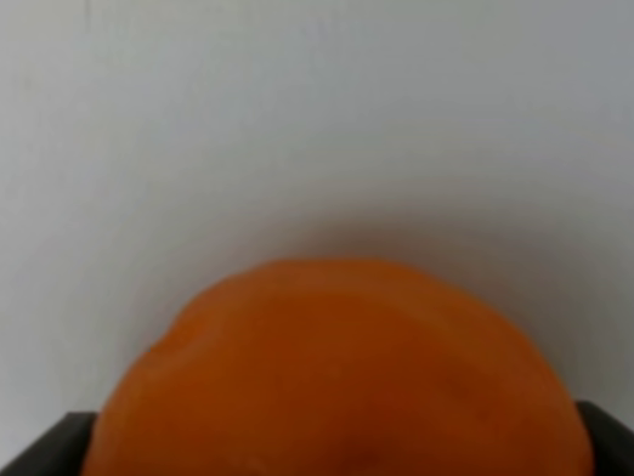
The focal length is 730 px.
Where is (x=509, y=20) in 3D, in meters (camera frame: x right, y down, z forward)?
(0.031, -0.035, 0.119)

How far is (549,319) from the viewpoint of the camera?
0.130 meters

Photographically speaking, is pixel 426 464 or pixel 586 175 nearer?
pixel 426 464

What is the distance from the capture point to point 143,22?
0.121 metres

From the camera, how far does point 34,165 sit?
0.127 metres

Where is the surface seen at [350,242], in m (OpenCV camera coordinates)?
(0.006, 0.001, 0.127)

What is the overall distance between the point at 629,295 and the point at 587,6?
0.049 metres

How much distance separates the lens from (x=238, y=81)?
0.402 ft

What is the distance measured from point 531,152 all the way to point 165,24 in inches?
2.51

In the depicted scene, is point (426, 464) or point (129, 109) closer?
point (426, 464)

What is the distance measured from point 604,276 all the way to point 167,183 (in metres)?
0.077

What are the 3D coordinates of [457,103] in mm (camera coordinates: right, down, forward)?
(23, -22, 122)

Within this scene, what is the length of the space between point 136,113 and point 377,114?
4.0 cm

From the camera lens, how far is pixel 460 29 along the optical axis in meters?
0.120

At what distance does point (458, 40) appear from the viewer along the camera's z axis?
0.393 ft

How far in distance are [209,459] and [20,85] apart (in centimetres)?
7.4

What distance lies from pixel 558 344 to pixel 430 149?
0.042 m

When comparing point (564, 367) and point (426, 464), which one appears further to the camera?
point (564, 367)

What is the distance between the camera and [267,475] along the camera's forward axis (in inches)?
3.34

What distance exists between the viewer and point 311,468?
85 mm

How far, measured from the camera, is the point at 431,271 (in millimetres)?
128
